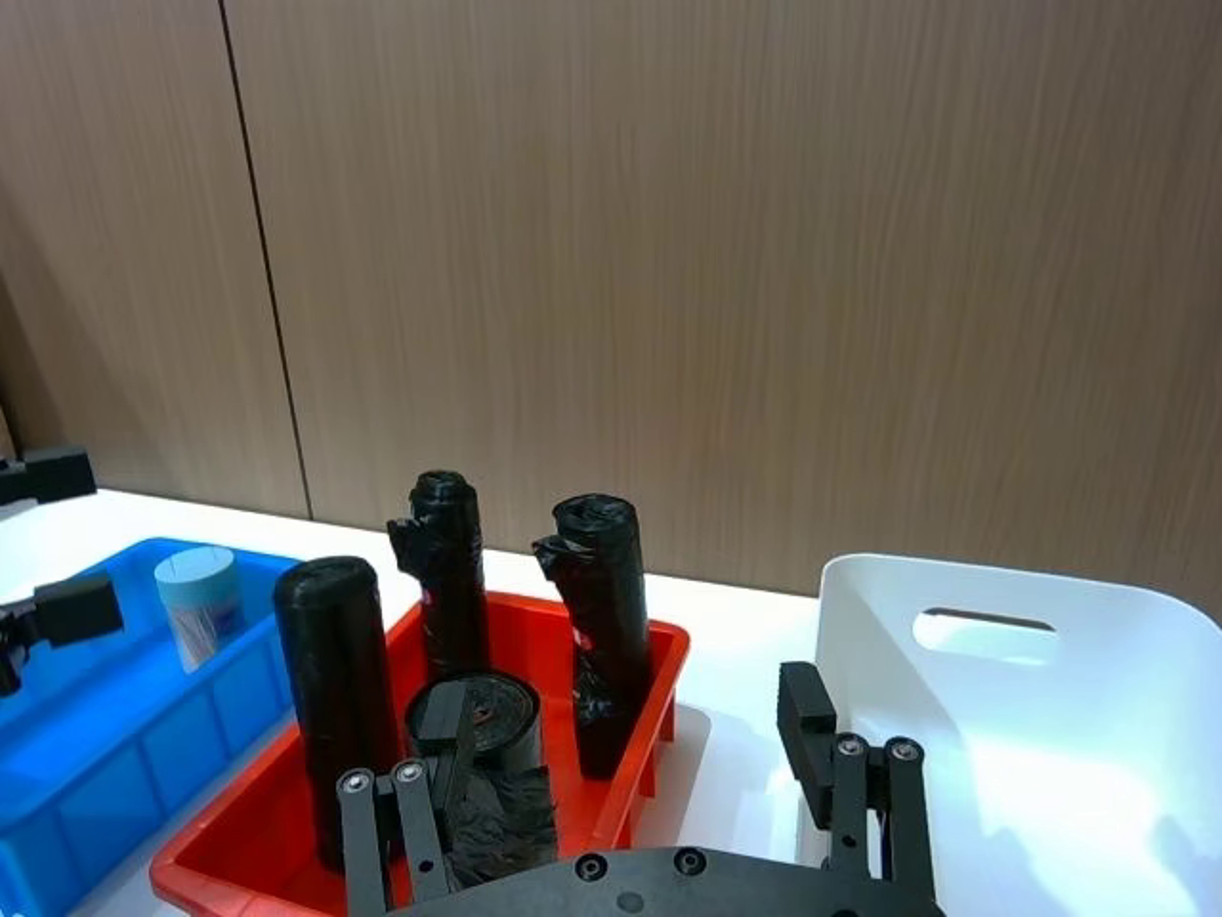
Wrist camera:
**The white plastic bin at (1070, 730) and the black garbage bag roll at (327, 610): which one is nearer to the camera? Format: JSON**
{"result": "black garbage bag roll"}

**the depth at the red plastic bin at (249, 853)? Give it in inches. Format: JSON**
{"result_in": 13.5}

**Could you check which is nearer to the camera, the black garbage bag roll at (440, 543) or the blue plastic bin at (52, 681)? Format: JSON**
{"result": "black garbage bag roll"}

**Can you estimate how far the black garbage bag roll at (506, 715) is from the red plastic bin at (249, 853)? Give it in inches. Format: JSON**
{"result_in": 7.4}

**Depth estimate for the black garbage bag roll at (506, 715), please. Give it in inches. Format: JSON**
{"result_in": 9.8}

